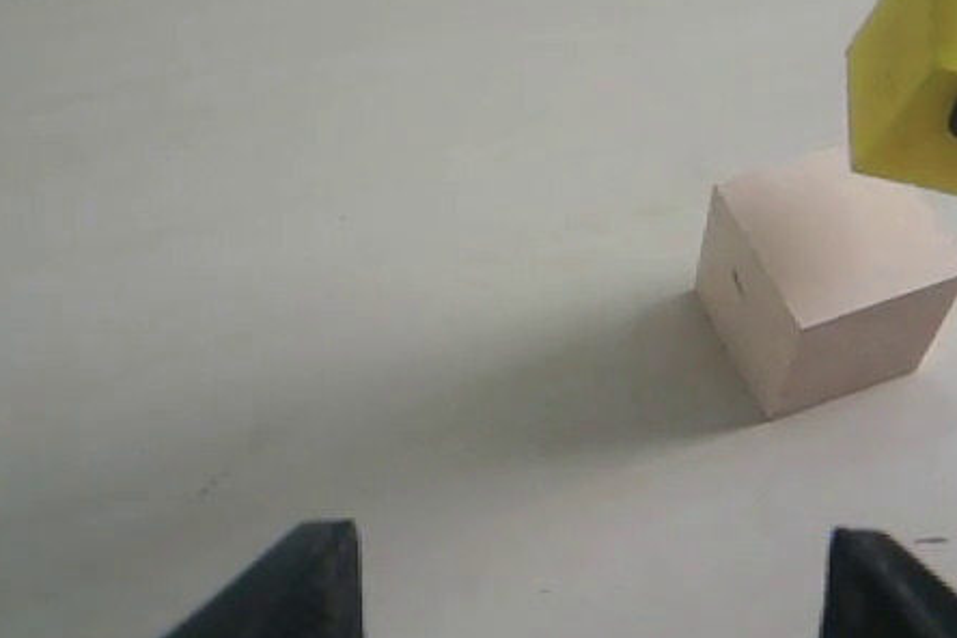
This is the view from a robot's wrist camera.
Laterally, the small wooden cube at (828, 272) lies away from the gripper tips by 0.09 metres right.
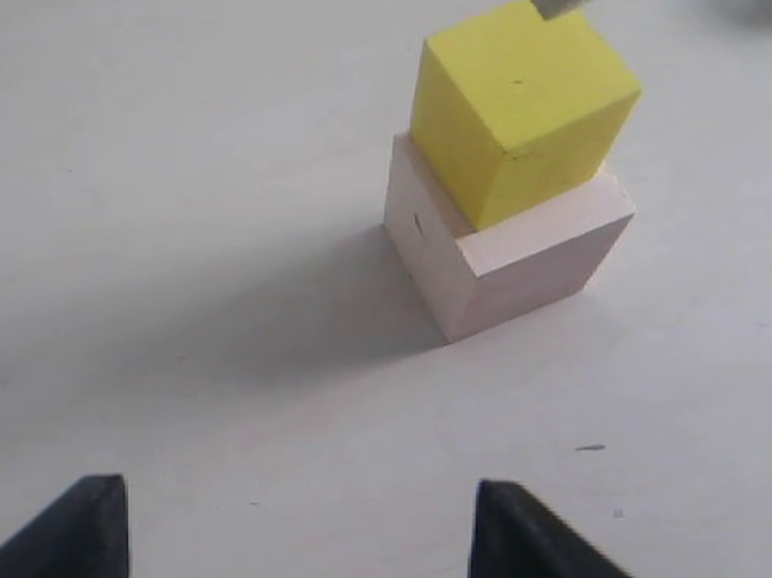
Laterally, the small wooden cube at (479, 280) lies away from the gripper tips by 0.08 metres right.
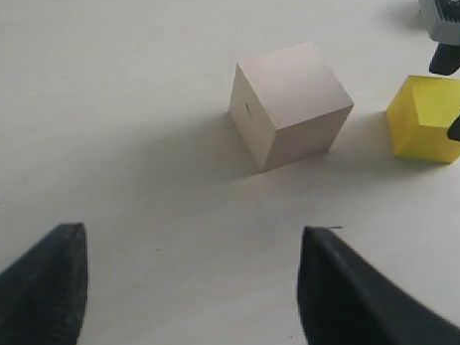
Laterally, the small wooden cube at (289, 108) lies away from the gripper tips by 0.08 metres right.
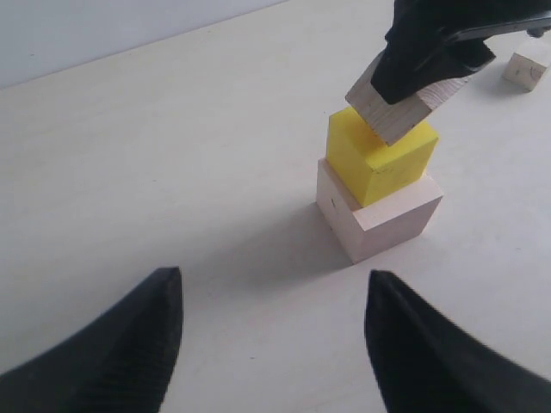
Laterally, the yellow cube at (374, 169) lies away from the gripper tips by 0.07 metres right.
